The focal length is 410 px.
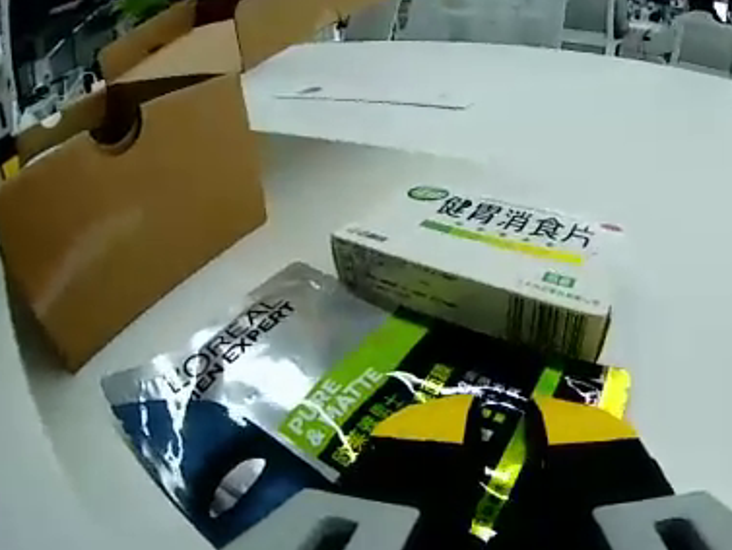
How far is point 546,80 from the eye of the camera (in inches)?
19.39

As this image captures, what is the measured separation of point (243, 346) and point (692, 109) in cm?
54.2

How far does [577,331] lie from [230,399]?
0.404ft

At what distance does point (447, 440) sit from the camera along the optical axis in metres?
0.089

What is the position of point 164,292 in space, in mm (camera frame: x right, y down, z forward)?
(-110, 13, 201)

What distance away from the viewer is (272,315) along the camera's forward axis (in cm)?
17.2

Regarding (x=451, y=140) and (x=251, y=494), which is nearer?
(x=251, y=494)

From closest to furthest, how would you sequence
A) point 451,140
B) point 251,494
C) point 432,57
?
1. point 251,494
2. point 451,140
3. point 432,57

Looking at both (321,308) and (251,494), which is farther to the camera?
(321,308)

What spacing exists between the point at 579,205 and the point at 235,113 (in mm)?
206

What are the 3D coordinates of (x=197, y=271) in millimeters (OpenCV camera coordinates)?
(-96, 1, 216)

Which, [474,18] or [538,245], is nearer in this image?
[538,245]

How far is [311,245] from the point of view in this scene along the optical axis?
221mm

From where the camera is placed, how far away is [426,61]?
67.5 centimetres

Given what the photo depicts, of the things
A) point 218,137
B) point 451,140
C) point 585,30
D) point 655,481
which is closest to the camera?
point 655,481

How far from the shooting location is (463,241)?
0.506 feet

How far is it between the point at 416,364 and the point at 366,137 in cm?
26.2

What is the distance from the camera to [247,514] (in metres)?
0.104

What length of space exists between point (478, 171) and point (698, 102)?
1.392 ft

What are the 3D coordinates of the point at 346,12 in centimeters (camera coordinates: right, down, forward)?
(-2.4, -16.9, 23.1)

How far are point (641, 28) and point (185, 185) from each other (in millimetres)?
2834

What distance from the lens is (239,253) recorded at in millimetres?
224

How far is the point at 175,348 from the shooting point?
0.170 meters
